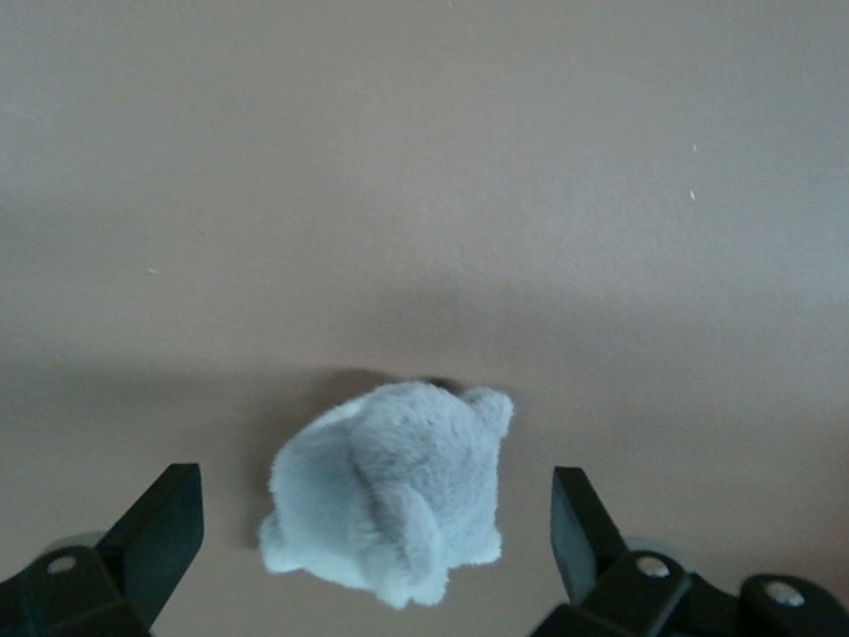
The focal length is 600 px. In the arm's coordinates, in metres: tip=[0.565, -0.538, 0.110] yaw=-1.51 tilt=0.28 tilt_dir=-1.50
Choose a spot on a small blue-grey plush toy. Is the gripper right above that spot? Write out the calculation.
Small blue-grey plush toy: at (383, 487)
Where the gripper would land: (342, 430)
Offset right in the picture ≈ 0.010 m
Offset up in the picture ≈ -0.014 m
Picture right, in the arm's axes = (cos(yaw), sin(yaw)) = (cos(-1.51), sin(-1.51)) = (0.061, -0.998)
Picture up, in the arm's axes = (-sin(yaw), cos(yaw)) = (0.998, 0.061)
Move = offset right × picture right + offset up × picture up = 0.010 × (0.061, -0.998) + (-0.014) × (0.998, 0.061) = (-0.013, -0.011) m
Target = tip + move = (0.565, -0.538) + (-0.013, -0.011) = (0.552, -0.549) m
Length of the move = √((-0.013)² + (-0.011)²) = 0.017 m
Lined up (within 0.02 m)? 0.017 < 0.02, so yes
